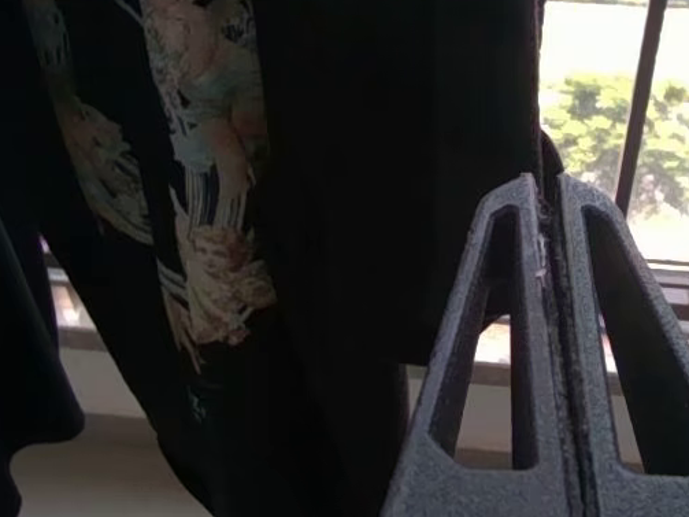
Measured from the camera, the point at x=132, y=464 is 140.6 centimetres away.
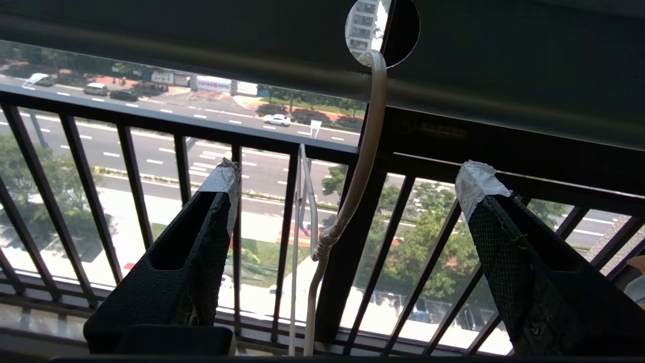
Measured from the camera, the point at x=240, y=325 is 122.4 centimetres away.
